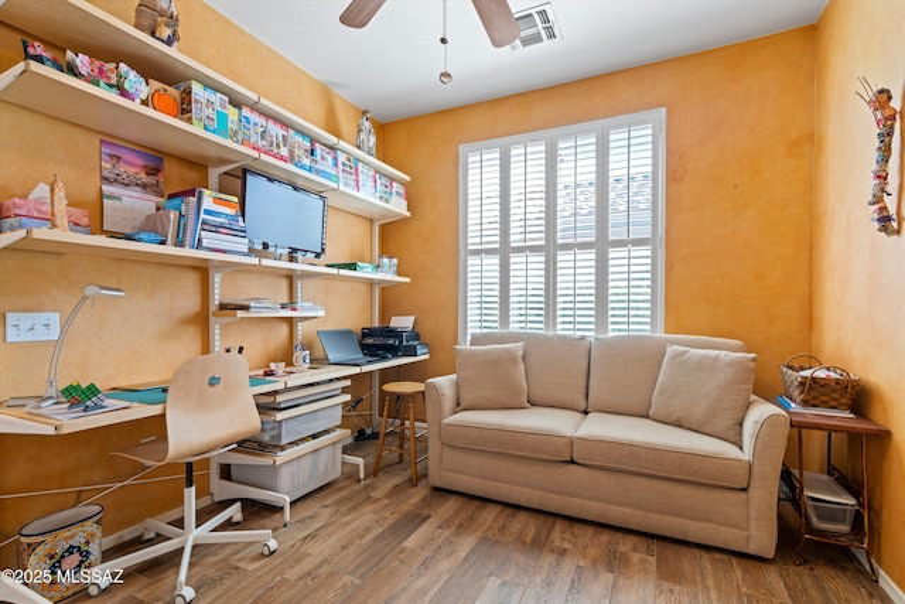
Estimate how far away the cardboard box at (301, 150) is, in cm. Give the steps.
Edge pixels: (299, 132), (299, 168)
Physical span ≈ 22.6 cm
Span in the image = 168 - 132 = 36 px
Focal length ≈ 420 px
Depth = focal length × physical span / span in the image = 420 × 22.6 / 36 = 263.7 cm
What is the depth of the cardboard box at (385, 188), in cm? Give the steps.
Edge pixels: (384, 175), (384, 202)
Physical span ≈ 21.8 cm
Span in the image = 202 - 175 = 27 px
Depth = focal length × physical span / span in the image = 420 × 21.8 / 27 = 339.1 cm
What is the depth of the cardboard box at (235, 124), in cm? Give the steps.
Edge pixels: (234, 106), (235, 142)
Physical span ≈ 18.7 cm
Span in the image = √((235 - 234)² + (142 - 106)²) = 36 px
Depth = focal length × physical span / span in the image = 420 × 18.7 / 36 = 218.2 cm
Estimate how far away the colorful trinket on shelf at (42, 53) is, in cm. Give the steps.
Edge pixels: (22, 39), (63, 71)
Physical span ≈ 18.5 cm
Span in the image = √((63 - 22)² + (71 - 39)²) = 52 px
Depth = focal length × physical span / span in the image = 420 × 18.5 / 52 = 149.4 cm
